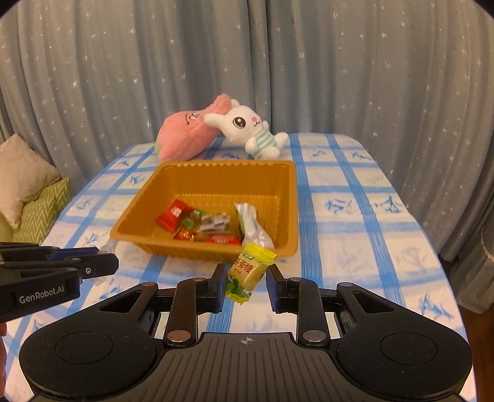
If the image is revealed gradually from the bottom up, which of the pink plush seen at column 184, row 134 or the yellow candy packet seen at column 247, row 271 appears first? The yellow candy packet.
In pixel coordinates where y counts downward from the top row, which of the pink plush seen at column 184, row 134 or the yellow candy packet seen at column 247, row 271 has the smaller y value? The pink plush.
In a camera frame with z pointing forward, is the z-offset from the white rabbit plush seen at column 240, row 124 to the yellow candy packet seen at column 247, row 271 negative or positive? Negative.
